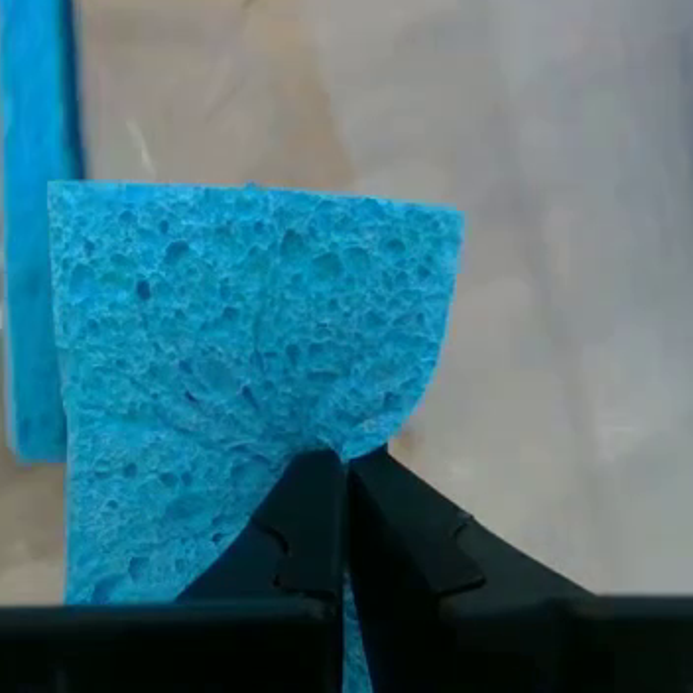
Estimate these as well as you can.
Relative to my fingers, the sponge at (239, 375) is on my left.
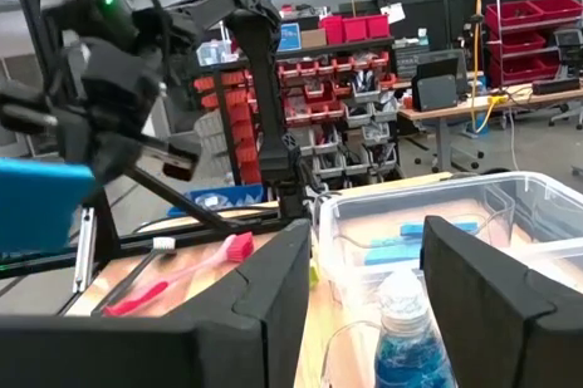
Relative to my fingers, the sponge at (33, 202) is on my left.
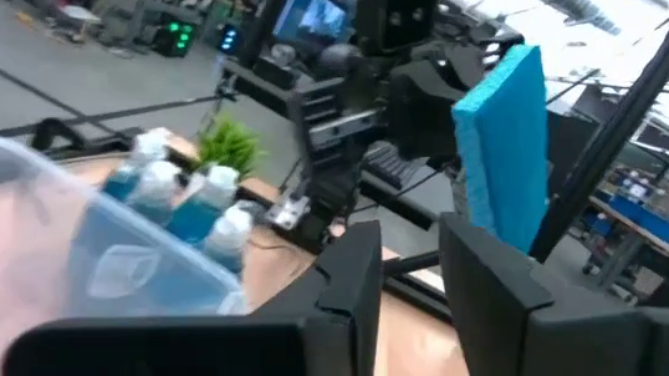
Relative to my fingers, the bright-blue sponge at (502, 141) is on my right.
